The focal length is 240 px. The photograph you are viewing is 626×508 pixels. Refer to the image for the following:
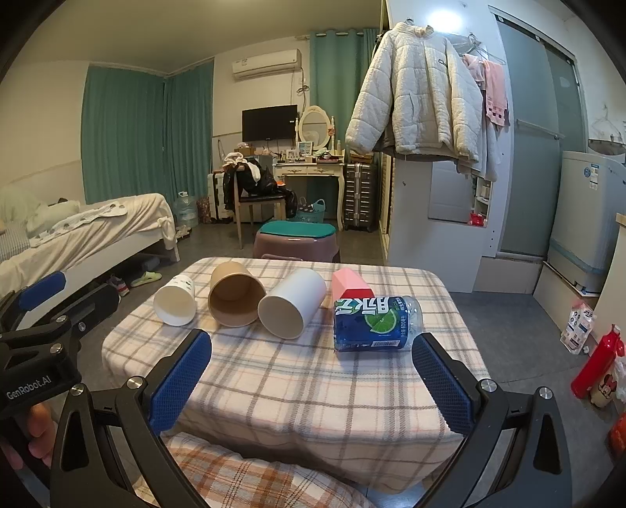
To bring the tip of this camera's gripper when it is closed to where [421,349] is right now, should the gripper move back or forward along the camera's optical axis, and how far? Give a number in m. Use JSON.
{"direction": "back", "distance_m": 0.033}

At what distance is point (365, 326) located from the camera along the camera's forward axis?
0.895 feet

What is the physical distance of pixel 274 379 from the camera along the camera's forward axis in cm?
26.0

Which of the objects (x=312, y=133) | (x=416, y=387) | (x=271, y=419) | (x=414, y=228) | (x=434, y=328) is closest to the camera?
(x=271, y=419)

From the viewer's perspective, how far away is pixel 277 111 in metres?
2.505

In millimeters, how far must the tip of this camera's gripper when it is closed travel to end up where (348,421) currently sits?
150

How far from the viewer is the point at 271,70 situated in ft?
7.470

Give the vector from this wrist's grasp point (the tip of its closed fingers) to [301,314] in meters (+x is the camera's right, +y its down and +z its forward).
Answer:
(-0.016, 0.030, 0.172)

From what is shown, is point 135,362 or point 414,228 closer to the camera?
point 135,362

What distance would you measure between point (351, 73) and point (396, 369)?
300.4 cm

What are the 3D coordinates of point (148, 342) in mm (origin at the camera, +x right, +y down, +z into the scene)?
(-256, 125, 294)

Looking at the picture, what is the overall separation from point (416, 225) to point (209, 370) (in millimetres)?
1262

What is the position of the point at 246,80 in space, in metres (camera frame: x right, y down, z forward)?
(-0.880, -2.401, 2.432)

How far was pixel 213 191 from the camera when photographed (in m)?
2.747

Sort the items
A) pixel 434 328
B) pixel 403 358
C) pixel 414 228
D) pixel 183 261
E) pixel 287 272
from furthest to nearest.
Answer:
1. pixel 183 261
2. pixel 414 228
3. pixel 287 272
4. pixel 434 328
5. pixel 403 358

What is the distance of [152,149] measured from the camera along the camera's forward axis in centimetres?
279.5

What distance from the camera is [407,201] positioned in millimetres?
1210

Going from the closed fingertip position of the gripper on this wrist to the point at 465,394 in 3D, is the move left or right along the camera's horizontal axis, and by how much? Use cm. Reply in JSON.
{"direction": "right", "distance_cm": 5.0}

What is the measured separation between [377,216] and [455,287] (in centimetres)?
132.8

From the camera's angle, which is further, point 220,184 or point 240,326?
point 220,184

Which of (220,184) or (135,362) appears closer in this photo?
(135,362)

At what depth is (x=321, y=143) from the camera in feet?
8.337

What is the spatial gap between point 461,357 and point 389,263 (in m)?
1.143

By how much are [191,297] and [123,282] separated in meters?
1.488

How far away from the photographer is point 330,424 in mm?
202

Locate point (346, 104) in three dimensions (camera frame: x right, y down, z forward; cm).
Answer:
(37.5, -181.2, 232.5)

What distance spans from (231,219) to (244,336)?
2.808 m
